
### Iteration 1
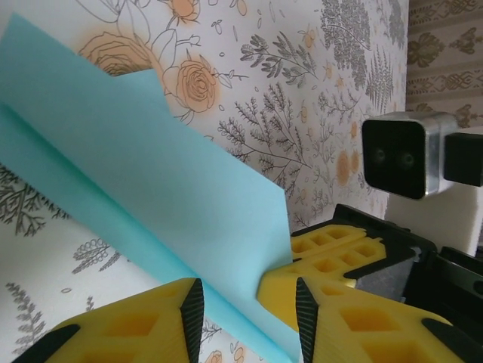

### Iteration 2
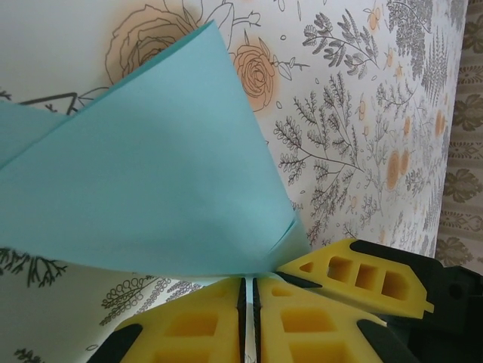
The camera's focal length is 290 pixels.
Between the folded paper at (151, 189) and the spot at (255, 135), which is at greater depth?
the spot at (255, 135)

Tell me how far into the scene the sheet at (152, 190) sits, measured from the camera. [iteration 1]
10.8 cm

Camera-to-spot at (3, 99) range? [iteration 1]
8.9 cm

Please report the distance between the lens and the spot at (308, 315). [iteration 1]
8.3 cm

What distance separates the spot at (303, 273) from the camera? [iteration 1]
12.8 cm

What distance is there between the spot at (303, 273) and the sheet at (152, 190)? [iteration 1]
7.2 cm

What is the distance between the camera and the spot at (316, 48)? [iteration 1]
25.9 cm

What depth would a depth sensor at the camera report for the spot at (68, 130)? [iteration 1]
9.6 cm

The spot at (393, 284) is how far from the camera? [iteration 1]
12.9 cm

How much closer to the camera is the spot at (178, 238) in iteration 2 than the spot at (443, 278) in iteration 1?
4.3 cm

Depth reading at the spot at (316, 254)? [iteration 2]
13.9 cm

